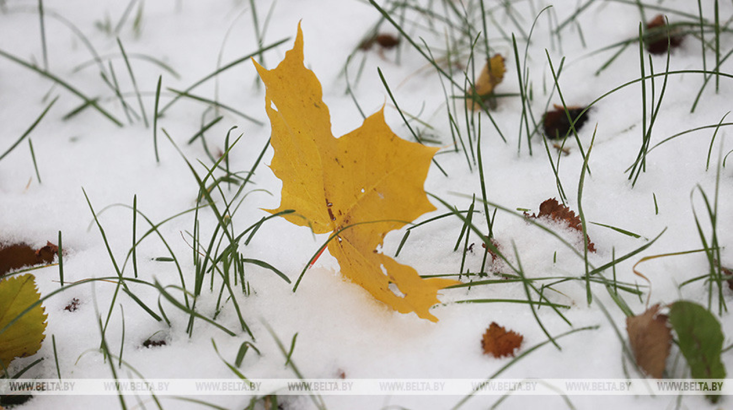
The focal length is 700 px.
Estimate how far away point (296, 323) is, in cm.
31.8
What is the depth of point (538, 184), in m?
0.38
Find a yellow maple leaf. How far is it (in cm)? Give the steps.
Position in the image: (347, 183)
Endpoints: (253, 60), (433, 320)
Size in pixels = √((433 − 253)² + (320 − 60)²) = 316 px
Physical size ≈ 13.5 cm
Depth = focal length × physical size / size in pixels = 700 × 13.5 / 316 = 29.9 cm
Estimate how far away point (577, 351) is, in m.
0.29
